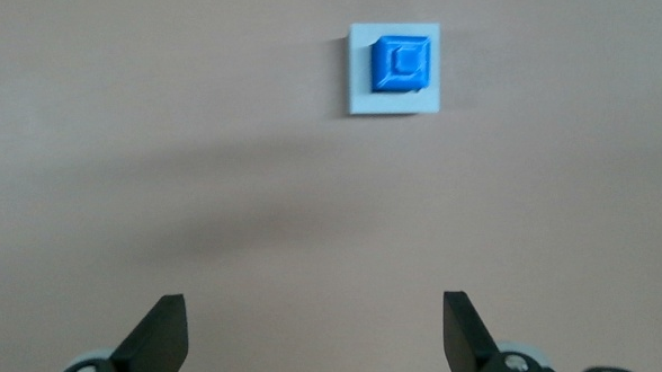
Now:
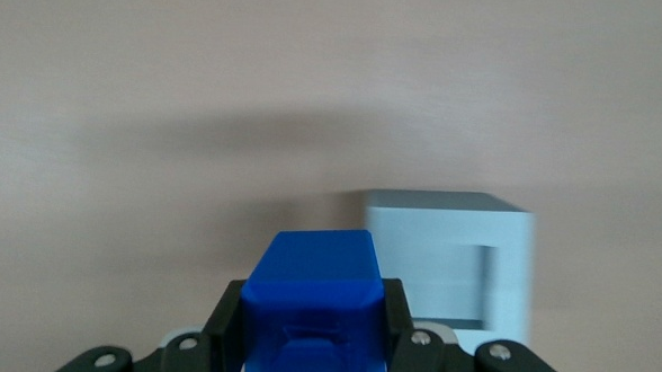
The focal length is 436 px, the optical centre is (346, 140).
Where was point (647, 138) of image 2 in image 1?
out of view
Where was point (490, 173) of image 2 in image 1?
[421, 19]
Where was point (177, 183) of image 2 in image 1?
[218, 37]
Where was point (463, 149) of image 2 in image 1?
[403, 5]
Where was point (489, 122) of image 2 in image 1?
out of view
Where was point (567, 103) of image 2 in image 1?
out of view
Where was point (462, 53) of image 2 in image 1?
out of view
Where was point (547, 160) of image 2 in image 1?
[457, 9]
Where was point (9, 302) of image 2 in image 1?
[110, 125]
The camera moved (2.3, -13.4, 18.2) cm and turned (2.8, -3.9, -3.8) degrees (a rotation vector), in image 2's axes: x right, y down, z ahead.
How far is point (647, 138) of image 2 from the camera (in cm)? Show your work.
In image 1: out of view, so can't triangulate
Estimated depth ≈ 32.2 cm
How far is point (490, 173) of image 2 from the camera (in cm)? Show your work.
In image 1: (421, 19)
Lens distortion: small
Corrected for the turn = (421, 19) rotated by (-2.8, 3.9, 3.8) degrees = (458, 46)
Parallax in y = 46 - 173 = -127 px
Pixels from centre = 46 - 140 = -94 px
Depth = (focal length × move down - pixels from centre × move ahead) / parallax = (436 × (-13.4) - (-94) × 18.2) / (-127) = (-5842.4 - (-1710.8)) / (-127) = -4131.6 / (-127) = 32.5 cm
